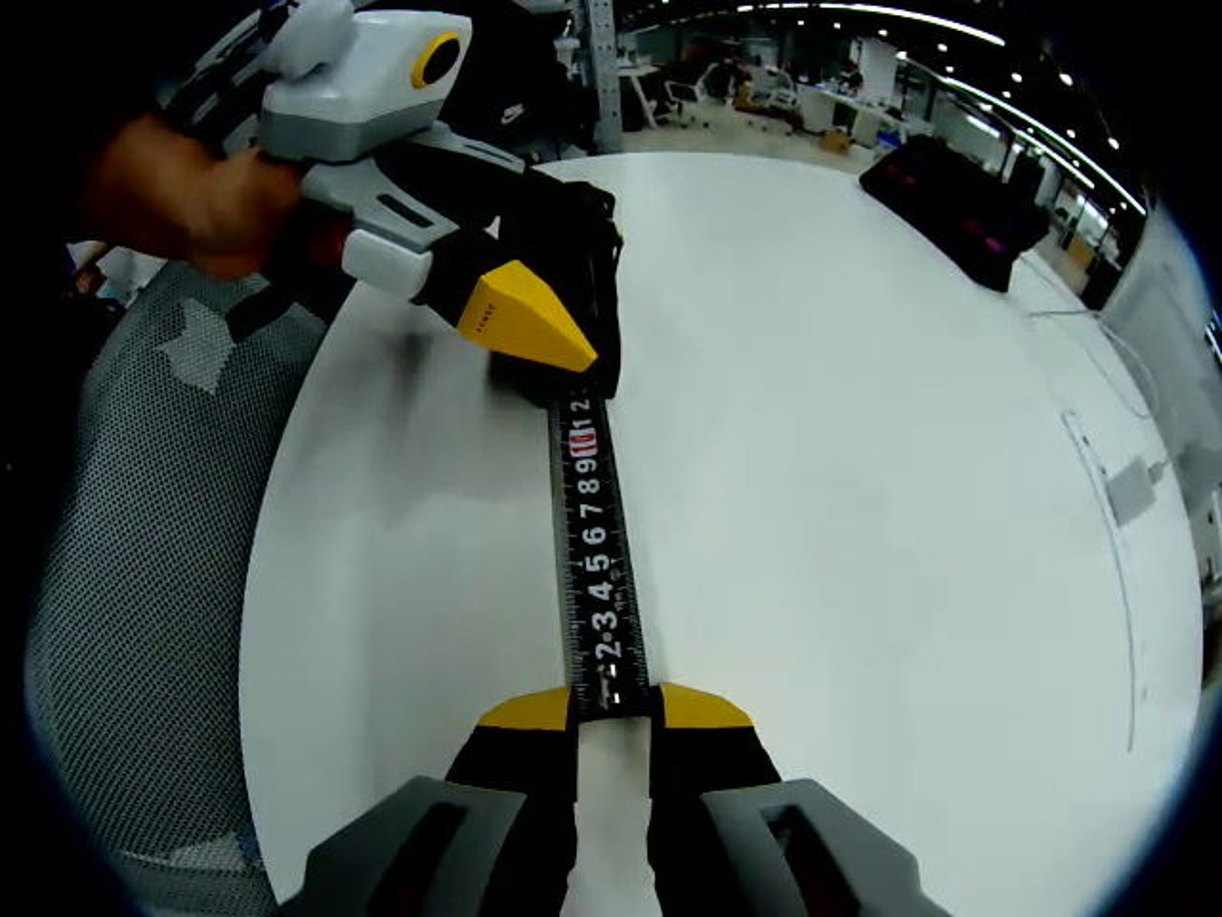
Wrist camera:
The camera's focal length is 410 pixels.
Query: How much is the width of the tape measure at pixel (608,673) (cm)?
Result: My estimate is 2.1 centimetres.
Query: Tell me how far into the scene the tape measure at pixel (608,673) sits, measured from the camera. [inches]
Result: 4.2 inches from the camera.
